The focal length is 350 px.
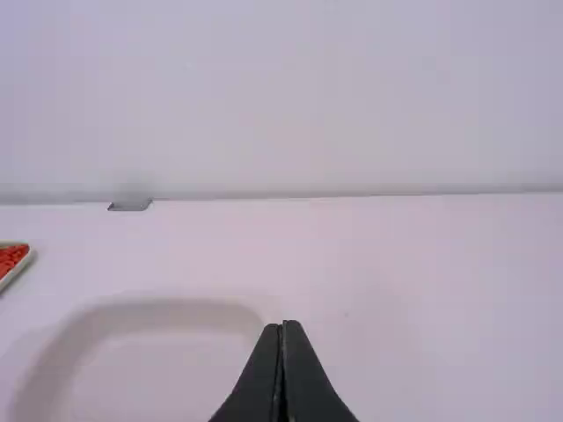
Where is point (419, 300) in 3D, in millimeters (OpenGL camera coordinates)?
(148, -92, -372)

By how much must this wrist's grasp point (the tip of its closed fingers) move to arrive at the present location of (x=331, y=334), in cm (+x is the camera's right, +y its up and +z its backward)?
(4.7, -8.1, -24.0)

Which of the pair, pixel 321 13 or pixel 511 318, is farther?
pixel 321 13

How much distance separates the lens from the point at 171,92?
1.695 feet

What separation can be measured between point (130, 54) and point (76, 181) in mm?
235

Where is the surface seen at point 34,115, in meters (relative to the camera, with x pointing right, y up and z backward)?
(-0.383, 0.154, -0.528)

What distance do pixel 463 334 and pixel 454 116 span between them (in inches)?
14.11

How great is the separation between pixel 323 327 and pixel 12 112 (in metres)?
0.559

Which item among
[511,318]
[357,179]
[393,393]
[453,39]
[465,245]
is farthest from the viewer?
[357,179]

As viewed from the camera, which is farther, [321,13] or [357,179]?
[357,179]

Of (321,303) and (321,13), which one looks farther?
(321,13)

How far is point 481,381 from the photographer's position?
0.290 meters

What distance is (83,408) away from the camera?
0.272 meters

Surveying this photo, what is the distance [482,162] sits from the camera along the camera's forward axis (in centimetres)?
58.3

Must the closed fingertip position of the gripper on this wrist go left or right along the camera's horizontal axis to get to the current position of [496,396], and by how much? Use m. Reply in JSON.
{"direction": "right", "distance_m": 0.175}

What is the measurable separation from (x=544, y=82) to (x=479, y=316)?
402 mm

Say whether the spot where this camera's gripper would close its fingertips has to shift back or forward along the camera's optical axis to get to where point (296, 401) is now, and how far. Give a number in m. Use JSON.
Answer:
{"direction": "back", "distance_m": 0.038}

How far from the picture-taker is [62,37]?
47.7cm

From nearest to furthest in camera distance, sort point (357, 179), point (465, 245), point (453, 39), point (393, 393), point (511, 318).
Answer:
point (393, 393) → point (511, 318) → point (465, 245) → point (453, 39) → point (357, 179)

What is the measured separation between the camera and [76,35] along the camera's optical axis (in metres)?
0.477

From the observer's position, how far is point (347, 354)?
315 mm

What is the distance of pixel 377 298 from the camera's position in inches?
14.78

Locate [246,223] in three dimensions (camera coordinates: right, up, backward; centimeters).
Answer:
(-5.3, -1.3, -51.1)

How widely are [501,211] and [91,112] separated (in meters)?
0.656

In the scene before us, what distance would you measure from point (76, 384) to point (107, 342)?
43 millimetres

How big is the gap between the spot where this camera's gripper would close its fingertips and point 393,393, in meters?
0.237

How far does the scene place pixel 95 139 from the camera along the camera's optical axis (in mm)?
548
